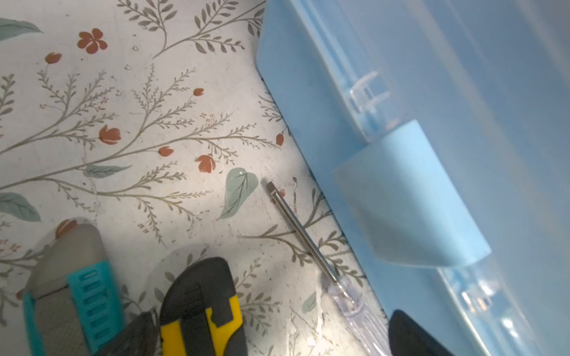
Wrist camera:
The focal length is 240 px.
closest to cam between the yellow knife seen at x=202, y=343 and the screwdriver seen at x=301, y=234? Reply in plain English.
I'd say the yellow knife.

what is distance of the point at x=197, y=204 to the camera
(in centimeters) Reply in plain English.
Roughly 13.9 cm from the viewpoint.

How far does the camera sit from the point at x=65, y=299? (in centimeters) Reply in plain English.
That's 9.8 cm.

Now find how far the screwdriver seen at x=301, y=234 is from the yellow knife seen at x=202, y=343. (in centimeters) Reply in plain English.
Approximately 7.6 cm.

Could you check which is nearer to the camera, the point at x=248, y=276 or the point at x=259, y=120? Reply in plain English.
The point at x=248, y=276 is closer to the camera.

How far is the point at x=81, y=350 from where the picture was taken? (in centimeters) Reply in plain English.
About 9.5 cm from the camera.

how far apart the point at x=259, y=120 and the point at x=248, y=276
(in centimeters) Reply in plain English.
I get 9.6 cm.

